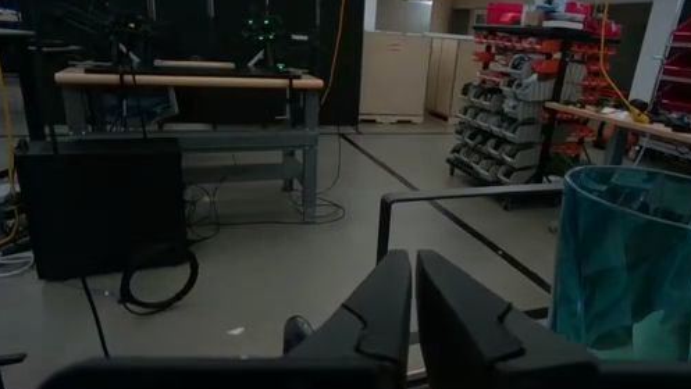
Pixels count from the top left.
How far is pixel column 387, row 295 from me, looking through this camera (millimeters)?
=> 78 millimeters.
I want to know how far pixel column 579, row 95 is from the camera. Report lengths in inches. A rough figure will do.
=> 110 inches.
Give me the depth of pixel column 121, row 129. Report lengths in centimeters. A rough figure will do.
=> 241 centimeters.
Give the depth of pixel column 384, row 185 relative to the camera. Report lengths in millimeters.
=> 3532 millimeters.
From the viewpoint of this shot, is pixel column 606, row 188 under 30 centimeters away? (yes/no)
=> Yes.
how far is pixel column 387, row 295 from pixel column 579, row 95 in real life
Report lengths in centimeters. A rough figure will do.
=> 317 centimeters.
